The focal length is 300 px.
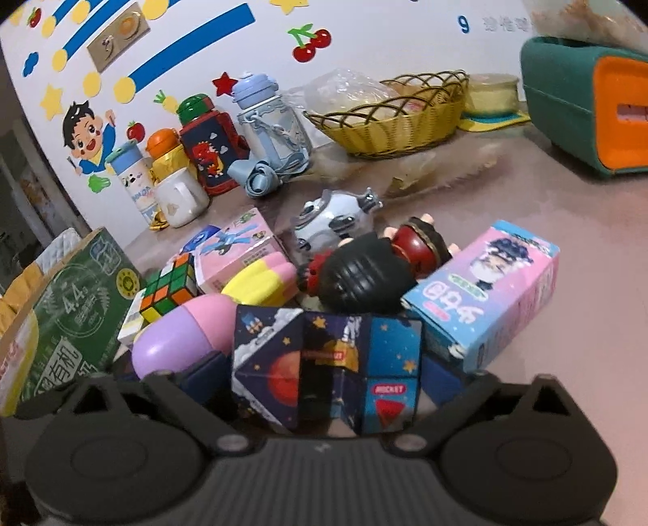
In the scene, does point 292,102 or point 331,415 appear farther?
point 292,102

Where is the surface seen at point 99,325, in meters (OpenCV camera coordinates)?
(-0.231, 0.044, 0.248)

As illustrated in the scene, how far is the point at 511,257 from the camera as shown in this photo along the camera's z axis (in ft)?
0.42

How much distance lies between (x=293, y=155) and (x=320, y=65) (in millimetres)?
201

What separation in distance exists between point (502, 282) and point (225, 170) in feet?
1.60

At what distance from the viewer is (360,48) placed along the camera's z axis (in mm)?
404

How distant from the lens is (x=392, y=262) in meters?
0.15

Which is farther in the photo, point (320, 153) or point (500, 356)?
point (320, 153)

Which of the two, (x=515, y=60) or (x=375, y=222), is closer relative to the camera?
(x=375, y=222)

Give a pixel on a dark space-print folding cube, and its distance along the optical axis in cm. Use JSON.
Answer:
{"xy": [324, 364], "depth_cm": 11.8}

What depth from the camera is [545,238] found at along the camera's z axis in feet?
0.56

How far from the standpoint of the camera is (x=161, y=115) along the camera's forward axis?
48.5 centimetres

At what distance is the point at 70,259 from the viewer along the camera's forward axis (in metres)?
0.22

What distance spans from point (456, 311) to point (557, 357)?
6.7cm

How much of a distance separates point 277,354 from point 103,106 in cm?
71.9

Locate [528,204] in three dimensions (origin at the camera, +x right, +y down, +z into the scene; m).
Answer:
(0.170, -0.065, 0.202)

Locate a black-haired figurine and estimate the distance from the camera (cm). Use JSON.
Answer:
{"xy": [365, 275], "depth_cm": 14.6}

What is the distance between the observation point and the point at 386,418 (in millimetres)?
106

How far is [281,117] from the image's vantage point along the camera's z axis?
16.43 inches
